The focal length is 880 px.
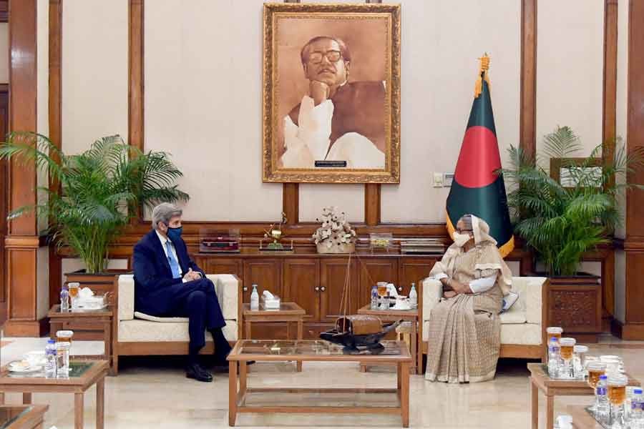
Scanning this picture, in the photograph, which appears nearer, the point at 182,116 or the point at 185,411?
the point at 185,411

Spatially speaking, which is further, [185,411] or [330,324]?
[330,324]

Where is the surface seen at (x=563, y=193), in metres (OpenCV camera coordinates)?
(2.20, -0.19, 8.02)

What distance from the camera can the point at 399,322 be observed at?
18.7 ft

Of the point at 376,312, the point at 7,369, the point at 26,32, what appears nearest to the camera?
the point at 7,369

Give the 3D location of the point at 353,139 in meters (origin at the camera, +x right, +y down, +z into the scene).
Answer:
(0.31, -0.74, 8.60)

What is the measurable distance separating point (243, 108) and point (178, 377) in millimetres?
3043

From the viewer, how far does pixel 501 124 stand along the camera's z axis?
8.66m

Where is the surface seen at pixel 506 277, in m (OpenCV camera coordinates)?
(1.42, 0.48, 6.77)

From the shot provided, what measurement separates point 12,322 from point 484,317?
434cm

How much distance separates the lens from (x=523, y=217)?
8.47 m

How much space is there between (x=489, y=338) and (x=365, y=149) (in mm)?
2722

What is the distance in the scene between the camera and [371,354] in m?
5.26

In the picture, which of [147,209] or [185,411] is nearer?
[185,411]

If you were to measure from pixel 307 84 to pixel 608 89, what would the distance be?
9.60 feet

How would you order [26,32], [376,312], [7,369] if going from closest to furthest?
1. [7,369]
2. [376,312]
3. [26,32]

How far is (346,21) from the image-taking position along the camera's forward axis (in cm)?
857

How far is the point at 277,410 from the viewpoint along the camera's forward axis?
5.22 m

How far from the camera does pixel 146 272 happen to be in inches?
261

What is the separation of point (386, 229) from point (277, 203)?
109 centimetres

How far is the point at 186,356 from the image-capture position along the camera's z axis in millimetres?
7156

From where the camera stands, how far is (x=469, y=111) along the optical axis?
8656 millimetres

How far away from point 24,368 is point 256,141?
4.28 m
